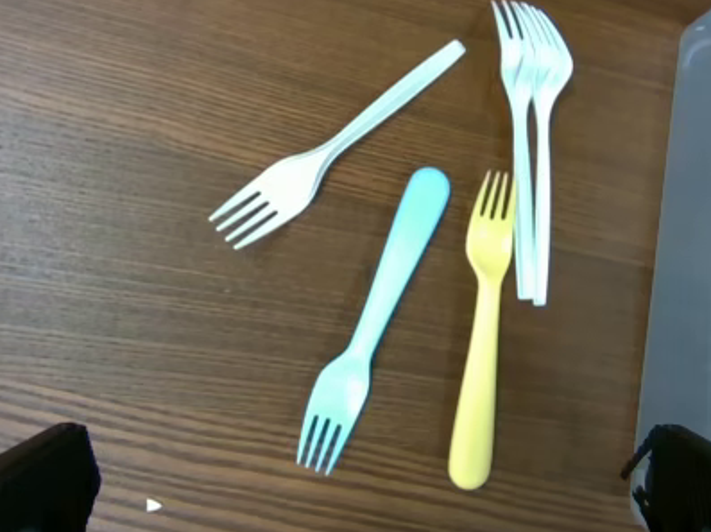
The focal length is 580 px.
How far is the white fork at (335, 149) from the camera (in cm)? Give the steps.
True span ≈ 15.9 cm
Edge pixels: (231, 231), (464, 49)
Apparent span = √((464 - 231)² + (231 - 49)²) = 296 px
Depth = focal length · true span / apparent span = 580 · 15.9 / 296 = 31.2 cm
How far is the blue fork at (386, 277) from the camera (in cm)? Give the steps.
True span ≈ 15.8 cm
Edge pixels: (309, 466), (432, 169)
Apparent span = √((432 - 309)² + (466 - 169)²) = 321 px
Depth = focal length · true span / apparent span = 580 · 15.8 / 321 = 28.5 cm
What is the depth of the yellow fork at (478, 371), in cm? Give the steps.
True span ≈ 16.2 cm
Edge pixels: (469, 488), (495, 172)
Apparent span = √((495 - 469)² + (488 - 172)²) = 317 px
Depth = focal length · true span / apparent span = 580 · 16.2 / 317 = 29.6 cm
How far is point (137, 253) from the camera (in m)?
0.27
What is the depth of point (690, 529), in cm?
8.3
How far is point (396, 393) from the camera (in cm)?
29.0
